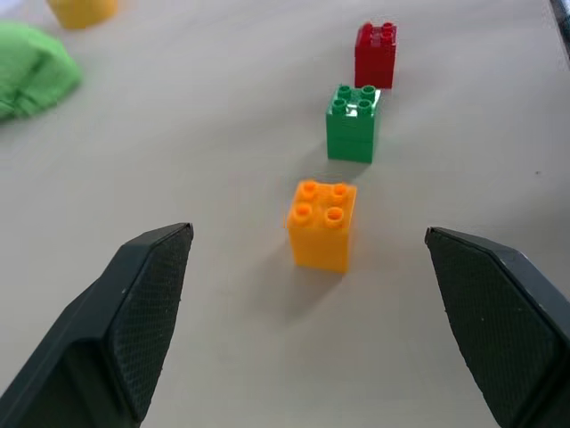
1. What depth does the camera see the point at 307,240 at? Reply in plain English.
From the viewpoint of this photo, the point at 307,240 is 183mm away.
2. What depth does the camera see the point at 175,256 at? Reply in plain English.
From the viewpoint of this photo, the point at 175,256 is 88mm away.
3. What depth does the camera see the point at 402,122 at? Reply in plain English.
From the viewpoint of this photo, the point at 402,122 is 266mm away.
4. What depth does the camera see the point at 482,309 at? Reply in plain English.
From the viewpoint of this photo, the point at 482,309 is 75mm away.
5. What depth does the camera see the point at 118,302 at? Reply in plain English.
From the viewpoint of this photo, the point at 118,302 is 61mm away.
6. What depth does the camera see the point at 157,361 at? Reply in plain English.
From the viewpoint of this photo, the point at 157,361 is 74mm away.
7. Give the depth of the point at 492,406 relative to the camera. Reply in plain English.
In this image, the depth of the point at 492,406 is roughly 71mm.
